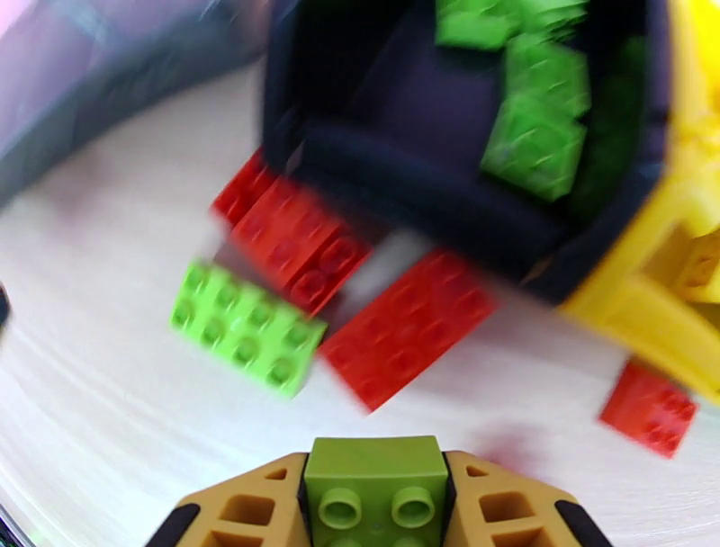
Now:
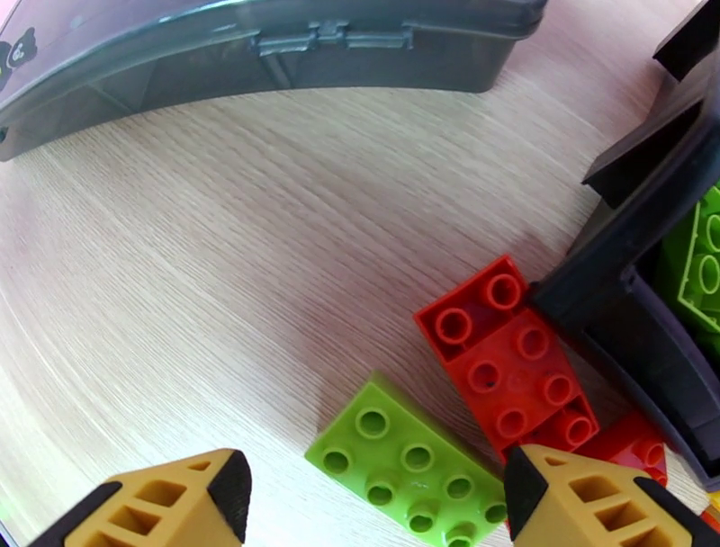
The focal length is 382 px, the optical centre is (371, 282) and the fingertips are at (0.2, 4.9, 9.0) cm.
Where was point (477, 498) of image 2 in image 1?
[279, 328]
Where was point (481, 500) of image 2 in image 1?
[283, 329]
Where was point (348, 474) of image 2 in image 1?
[188, 326]
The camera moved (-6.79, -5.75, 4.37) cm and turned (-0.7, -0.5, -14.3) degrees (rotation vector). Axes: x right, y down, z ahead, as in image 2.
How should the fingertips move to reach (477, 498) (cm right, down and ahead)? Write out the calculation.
Same point in image 1: (279, 328)
Lens distortion: too large to triangulate
Depth: about 9.6 cm
Right of the camera: about 3.2 cm
Down from the camera: about 6.4 cm
From the fingertips = (right, down, depth) - fingertips = (3.2, 6.4, 9.6) - (0.2, 4.9, 9.0) = (3.0, 1.5, 0.6) cm
Would closing now pinch that exact spot? maybe
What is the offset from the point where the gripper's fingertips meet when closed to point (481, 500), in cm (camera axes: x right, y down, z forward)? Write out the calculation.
Same point in image 1: (283, 329)
Lens distortion: too large to triangulate
Depth: about 9.5 cm
Right of the camera: about 3.3 cm
Down from the camera: about 6.5 cm
From the fingertips = (right, down, depth) - fingertips = (3.3, 6.5, 9.5) - (0.2, 4.9, 9.0) = (3.1, 1.6, 0.5) cm
Would closing now pinch that exact spot? maybe
